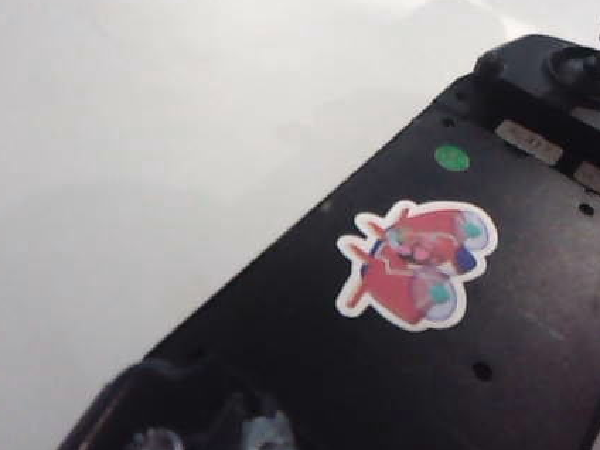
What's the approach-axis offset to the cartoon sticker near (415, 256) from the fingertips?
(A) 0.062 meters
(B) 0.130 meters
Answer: A
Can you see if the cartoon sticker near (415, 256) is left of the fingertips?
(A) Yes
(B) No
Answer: B
